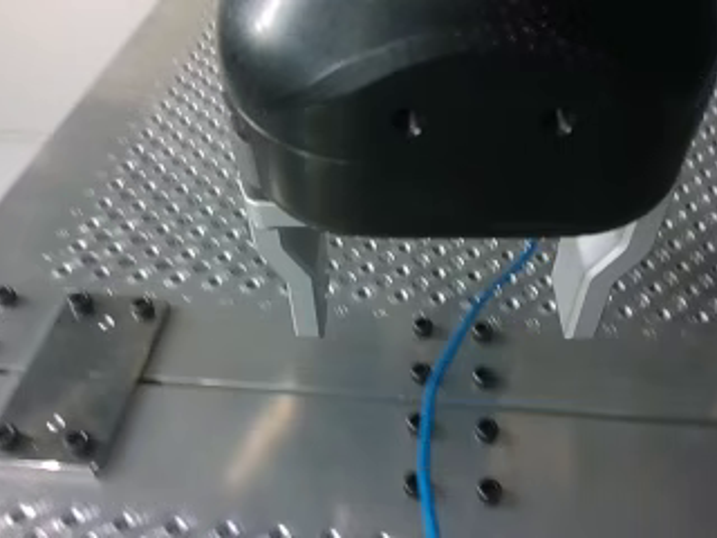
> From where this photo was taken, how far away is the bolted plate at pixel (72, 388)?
30.9 cm
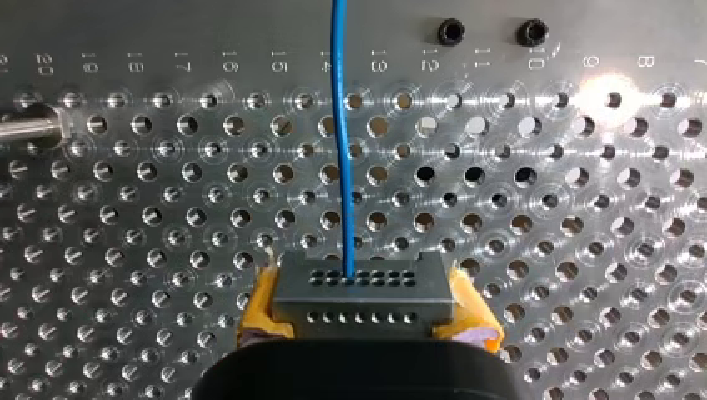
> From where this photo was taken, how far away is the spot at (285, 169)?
21.9 cm
